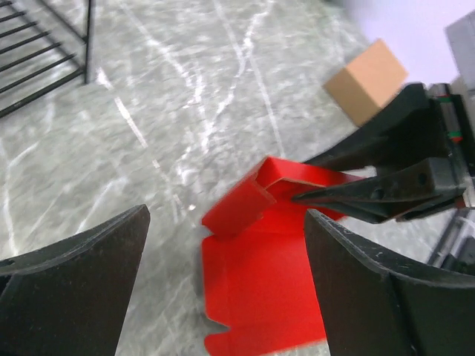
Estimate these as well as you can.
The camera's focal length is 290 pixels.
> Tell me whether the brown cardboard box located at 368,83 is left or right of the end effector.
Right.
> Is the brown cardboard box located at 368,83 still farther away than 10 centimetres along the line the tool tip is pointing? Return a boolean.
True
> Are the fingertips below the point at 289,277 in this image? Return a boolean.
False.
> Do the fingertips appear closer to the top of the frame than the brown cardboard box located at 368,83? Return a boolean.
False.
